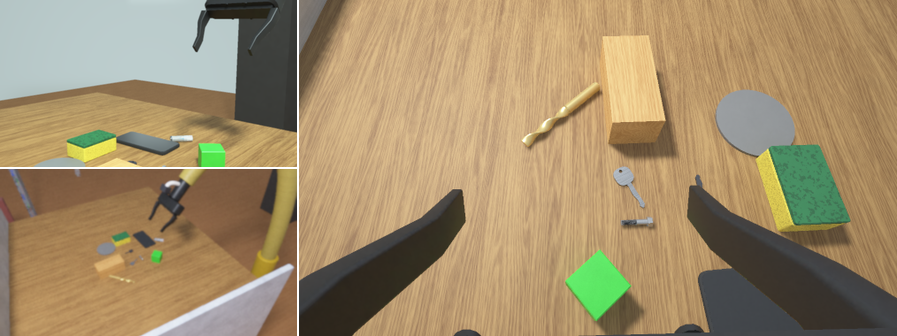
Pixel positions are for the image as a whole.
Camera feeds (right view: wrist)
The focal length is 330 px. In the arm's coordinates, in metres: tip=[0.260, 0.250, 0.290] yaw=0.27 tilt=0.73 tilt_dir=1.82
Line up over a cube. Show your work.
Cube: pixel (597, 284)
Spot straight below the gripper: (573, 268)
Offset right in the picture: about 0.020 m
Offset up in the picture: about -0.019 m
Picture right, in the arm's axes = (cos(yaw), sin(yaw)) = (cos(0.27), sin(0.27)) = (0.964, 0.267)
Picture up, in the arm's axes = (-sin(yaw), cos(yaw)) = (-0.267, 0.964)
Move = offset right * picture right + offset up * picture up = 0.020 * (0.964, 0.267) + (-0.019) * (-0.267, 0.964) = (0.024, -0.013) m
Target = tip + move = (0.260, 0.250) + (0.024, -0.013) = (0.284, 0.237) m
Length of the move = sqrt(0.024^2 + (-0.013)^2) = 0.027 m
Lined up before the move (within 0.02 m)? 0.027 >= 0.02, so no
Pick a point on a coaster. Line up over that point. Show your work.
Coaster: pixel (753, 122)
Spot straight below the gripper: (573, 268)
Offset right in the picture: about 0.223 m
Offset up in the picture: about 0.166 m
Picture right, in the arm's axes = (cos(yaw), sin(yaw)) = (cos(0.27), sin(0.27)) = (0.964, 0.267)
Picture up, in the arm's axes = (-sin(yaw), cos(yaw)) = (-0.267, 0.964)
Move = offset right * picture right + offset up * picture up = 0.223 * (0.964, 0.267) + 0.166 * (-0.267, 0.964) = (0.171, 0.220) m
Target = tip + move = (0.260, 0.250) + (0.171, 0.220) = (0.431, 0.470) m
Length of the move = sqrt(0.171^2 + 0.220^2) = 0.279 m
Lined up before the move (within 0.02 m)? 0.279 >= 0.02, so no
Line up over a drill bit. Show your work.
Drill bit: pixel (563, 113)
Spot straight below the gripper: (573, 268)
Offset right in the picture: about -0.012 m
Offset up in the picture: about 0.178 m
Picture right, in the arm's axes = (cos(yaw), sin(yaw)) = (cos(0.27), sin(0.27)) = (0.964, 0.267)
Picture up, in the arm's axes = (-sin(yaw), cos(yaw)) = (-0.267, 0.964)
Move = offset right * picture right + offset up * picture up = -0.012 * (0.964, 0.267) + 0.178 * (-0.267, 0.964) = (-0.059, 0.168) m
Target = tip + move = (0.260, 0.250) + (-0.059, 0.168) = (0.201, 0.418) m
Length of the move = sqrt((-0.059)^2 + 0.168^2) = 0.178 m
Lined up before the move (within 0.02 m)? 0.178 >= 0.02, so no
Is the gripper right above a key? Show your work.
Key: pixel (627, 180)
Spot straight below the gripper: (573, 268)
Offset right in the picture: about 0.061 m
Offset up in the picture: about 0.091 m
Picture right, in the arm's axes = (cos(yaw), sin(yaw)) = (cos(0.27), sin(0.27)) = (0.964, 0.267)
Picture up, in the arm's axes = (-sin(yaw), cos(yaw)) = (-0.267, 0.964)
Move = offset right * picture right + offset up * picture up = 0.061 * (0.964, 0.267) + 0.091 * (-0.267, 0.964) = (0.035, 0.104) m
Target = tip + move = (0.260, 0.250) + (0.035, 0.104) = (0.295, 0.354) m
Length of the move = sqrt(0.035^2 + 0.104^2) = 0.110 m
Lined up (within 0.02 m)? 0.110 >= 0.02, so no
